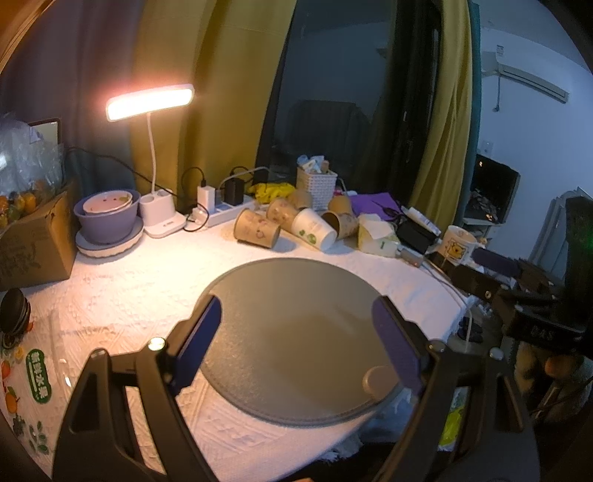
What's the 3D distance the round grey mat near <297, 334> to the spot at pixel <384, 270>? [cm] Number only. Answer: 26.0
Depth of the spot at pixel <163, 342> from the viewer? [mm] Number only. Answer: 70
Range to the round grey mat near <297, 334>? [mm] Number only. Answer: 289
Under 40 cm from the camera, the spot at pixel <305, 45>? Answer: no
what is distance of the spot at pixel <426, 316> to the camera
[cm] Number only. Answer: 34.3
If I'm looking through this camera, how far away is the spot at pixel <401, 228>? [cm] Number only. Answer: 58.8
